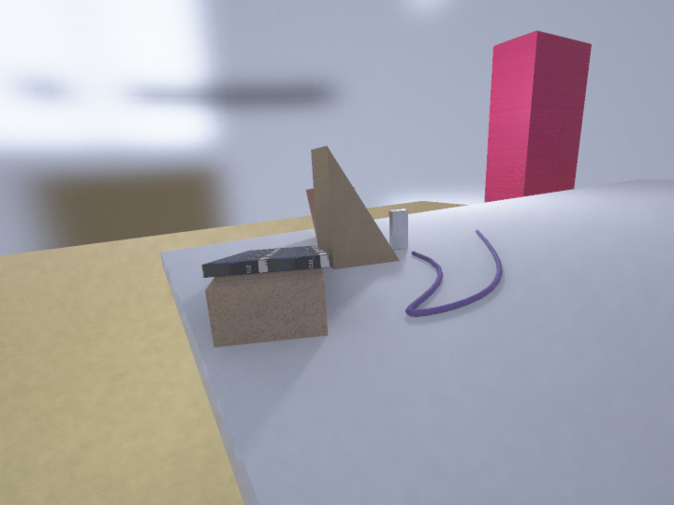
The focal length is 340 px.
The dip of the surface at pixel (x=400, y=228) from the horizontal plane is 90°.
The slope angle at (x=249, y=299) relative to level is 90°.
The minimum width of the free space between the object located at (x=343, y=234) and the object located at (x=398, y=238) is 0.6 inches.
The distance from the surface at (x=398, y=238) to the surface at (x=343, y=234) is 4.8 inches.
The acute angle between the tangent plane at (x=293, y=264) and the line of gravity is 11°.
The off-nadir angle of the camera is 75°.
